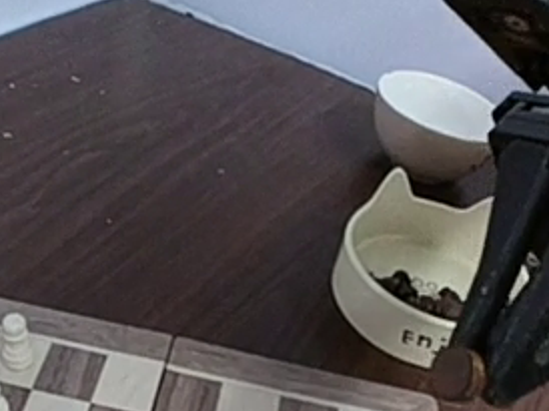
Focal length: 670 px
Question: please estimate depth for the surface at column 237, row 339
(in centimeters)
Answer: 38.0

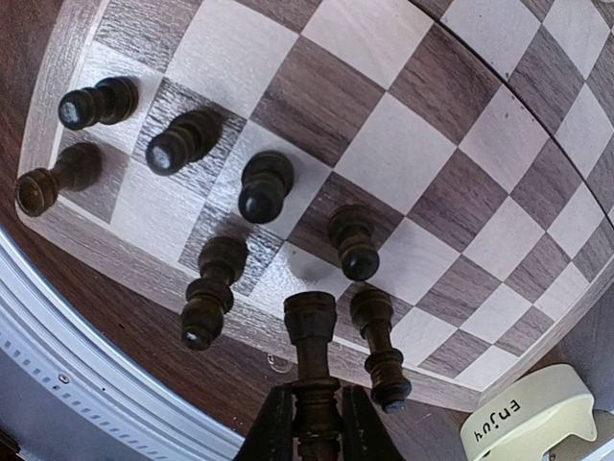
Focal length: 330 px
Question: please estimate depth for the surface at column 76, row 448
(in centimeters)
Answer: 25.2

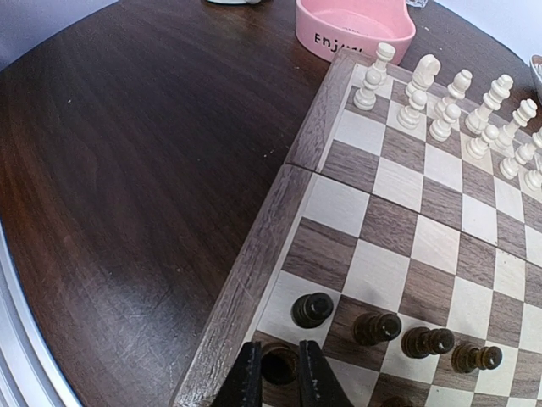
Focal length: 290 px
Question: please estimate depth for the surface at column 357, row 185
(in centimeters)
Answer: 15.5

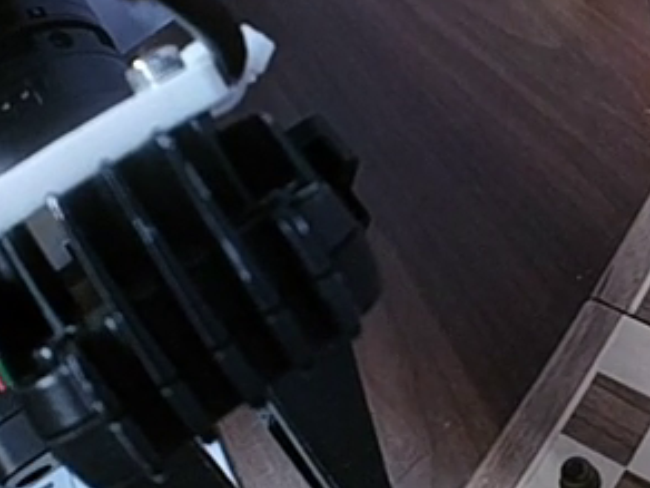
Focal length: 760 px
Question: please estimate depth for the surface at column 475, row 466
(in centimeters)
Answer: 31.5

